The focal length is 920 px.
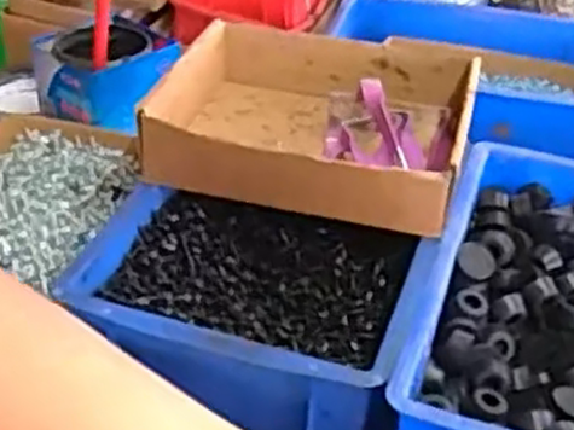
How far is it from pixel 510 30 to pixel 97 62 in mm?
438

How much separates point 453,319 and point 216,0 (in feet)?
1.534

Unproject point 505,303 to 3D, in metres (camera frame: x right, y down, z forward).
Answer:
(0.136, 0.055, 0.573)

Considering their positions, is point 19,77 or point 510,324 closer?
point 510,324

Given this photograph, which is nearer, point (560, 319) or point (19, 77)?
point (560, 319)

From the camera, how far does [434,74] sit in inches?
28.27

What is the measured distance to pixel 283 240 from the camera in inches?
25.16

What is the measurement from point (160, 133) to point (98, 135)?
0.516ft

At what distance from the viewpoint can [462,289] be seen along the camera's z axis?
1.917 feet

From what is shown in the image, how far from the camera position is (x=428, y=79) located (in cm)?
72.0

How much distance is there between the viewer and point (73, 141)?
74.6 centimetres

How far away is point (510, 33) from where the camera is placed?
0.947 metres

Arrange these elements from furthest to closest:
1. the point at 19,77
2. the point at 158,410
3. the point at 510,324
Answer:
the point at 19,77 → the point at 510,324 → the point at 158,410

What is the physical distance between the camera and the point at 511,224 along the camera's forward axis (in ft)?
2.074

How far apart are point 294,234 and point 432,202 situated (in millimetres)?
107

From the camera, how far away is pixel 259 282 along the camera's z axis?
2.021ft

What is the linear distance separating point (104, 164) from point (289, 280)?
8.07 inches

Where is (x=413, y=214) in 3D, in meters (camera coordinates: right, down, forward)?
(0.081, 0.000, 0.590)

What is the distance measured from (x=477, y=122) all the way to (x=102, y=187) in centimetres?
33.0

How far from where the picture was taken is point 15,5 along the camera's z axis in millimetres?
946

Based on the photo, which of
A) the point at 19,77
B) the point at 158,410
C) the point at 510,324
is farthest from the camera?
the point at 19,77

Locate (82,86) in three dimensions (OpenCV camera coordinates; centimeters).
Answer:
(-16.4, -10.4, 74.1)
